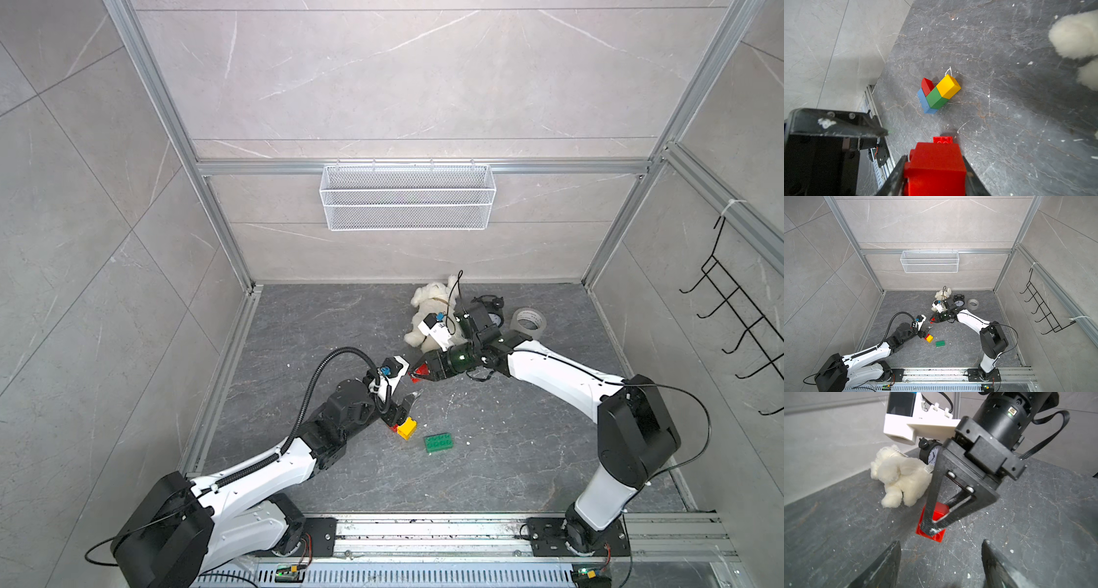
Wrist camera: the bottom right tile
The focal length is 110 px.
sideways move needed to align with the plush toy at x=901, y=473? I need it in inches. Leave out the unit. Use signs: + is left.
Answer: 4.0
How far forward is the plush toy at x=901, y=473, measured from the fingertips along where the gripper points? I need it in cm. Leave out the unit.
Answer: 20.6
